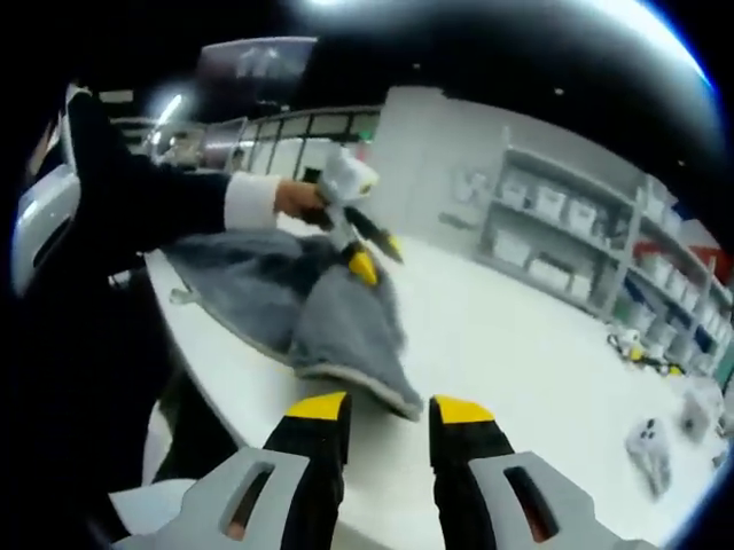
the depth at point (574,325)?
612 millimeters
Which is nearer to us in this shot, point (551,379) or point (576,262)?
point (551,379)
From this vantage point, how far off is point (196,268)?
295 millimeters
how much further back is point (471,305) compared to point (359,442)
356 millimeters
